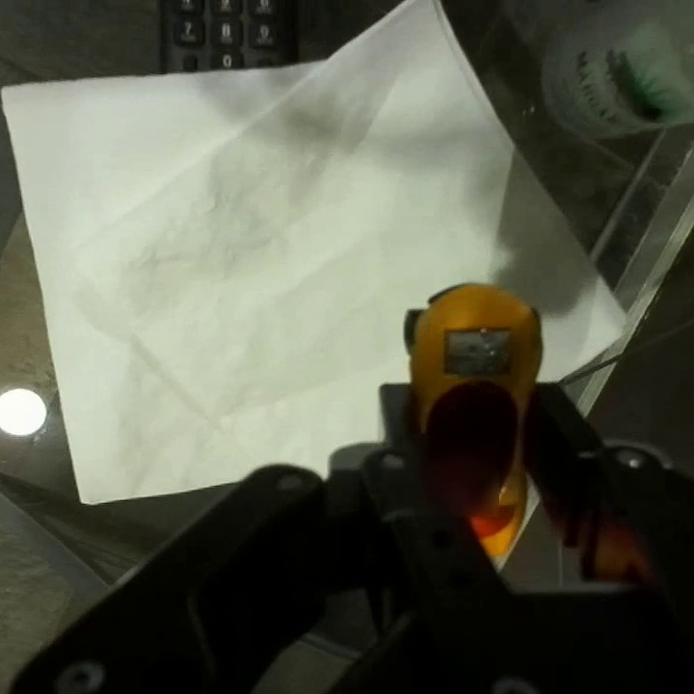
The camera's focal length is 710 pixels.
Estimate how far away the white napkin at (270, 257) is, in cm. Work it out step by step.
True span ≈ 20.8 cm
Edge pixels: (45, 307), (547, 197)
Span in the image = √((547 − 45)² + (307 − 197)²) = 514 px
Distance = focal length × true span ÷ span in the image = 710 × 20.8 ÷ 514 = 28.7 cm
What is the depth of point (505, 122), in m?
0.282
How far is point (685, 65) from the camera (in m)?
0.190
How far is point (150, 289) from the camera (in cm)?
27.0
